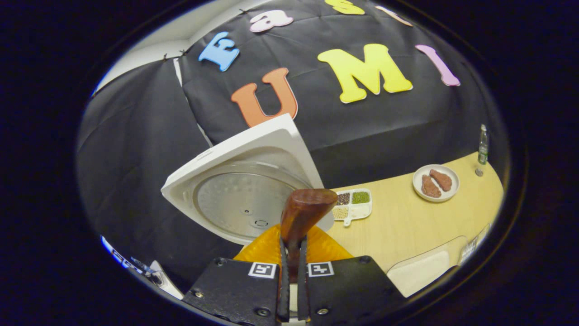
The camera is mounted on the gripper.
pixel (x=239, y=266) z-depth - 59 millimeters
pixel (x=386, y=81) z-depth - 413 millimeters
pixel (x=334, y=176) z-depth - 677 millimeters
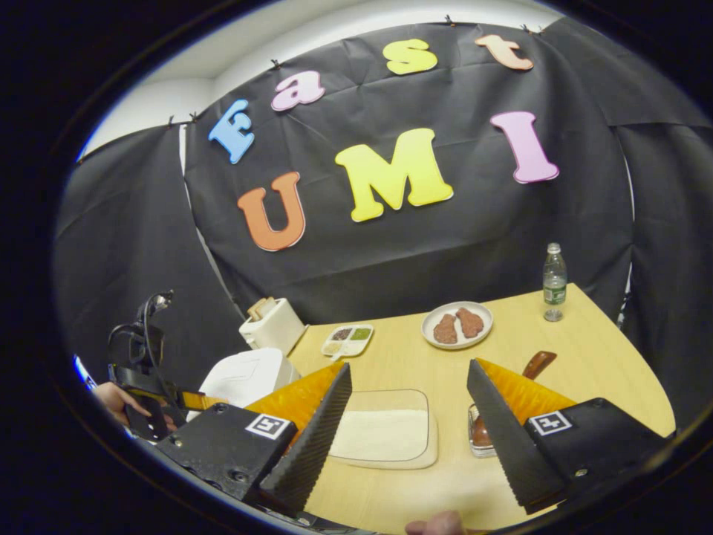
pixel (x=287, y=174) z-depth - 854 millimeters
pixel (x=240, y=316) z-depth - 1062 millimeters
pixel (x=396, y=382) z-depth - 503 millimeters
